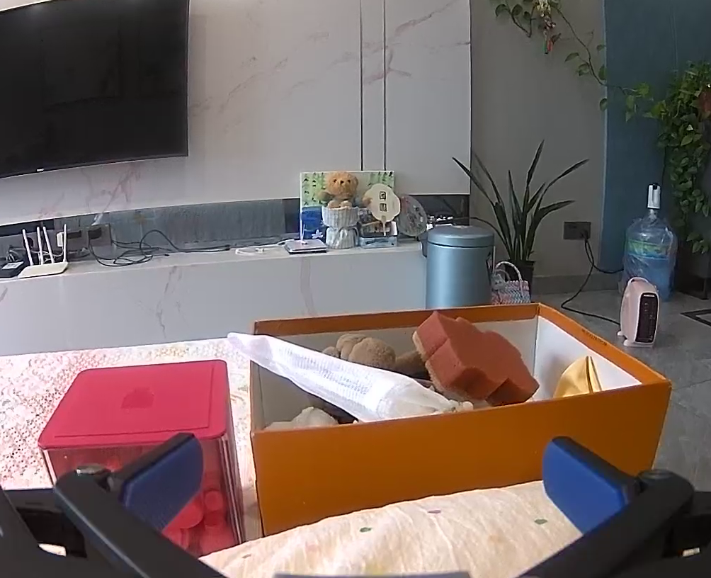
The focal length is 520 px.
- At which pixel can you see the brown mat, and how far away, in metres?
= No brown mat visible
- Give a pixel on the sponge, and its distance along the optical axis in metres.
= (476, 363), 0.41 m
